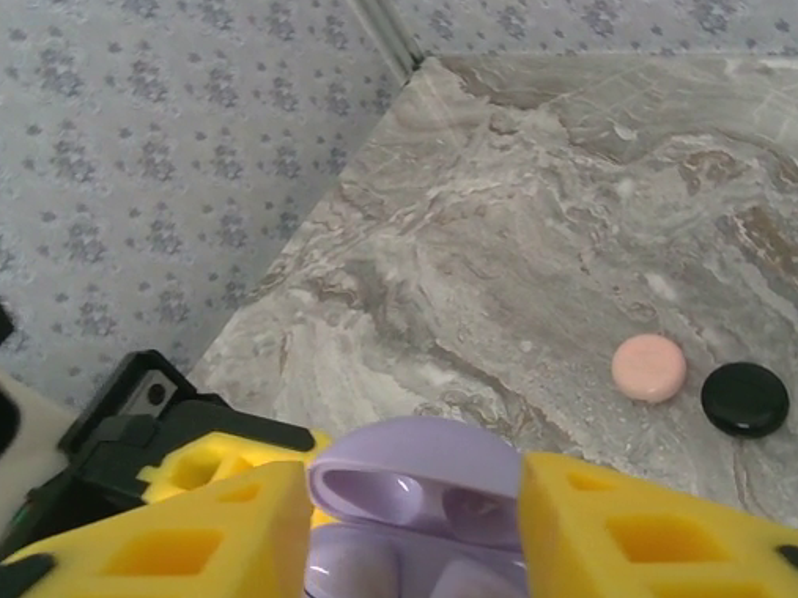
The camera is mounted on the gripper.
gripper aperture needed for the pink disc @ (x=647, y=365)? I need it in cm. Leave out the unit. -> 4.8
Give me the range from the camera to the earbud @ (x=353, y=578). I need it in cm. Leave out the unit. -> 10.1
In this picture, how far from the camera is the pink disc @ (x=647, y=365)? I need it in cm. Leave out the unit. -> 42.2
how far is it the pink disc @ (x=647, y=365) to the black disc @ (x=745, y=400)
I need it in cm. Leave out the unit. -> 6.4
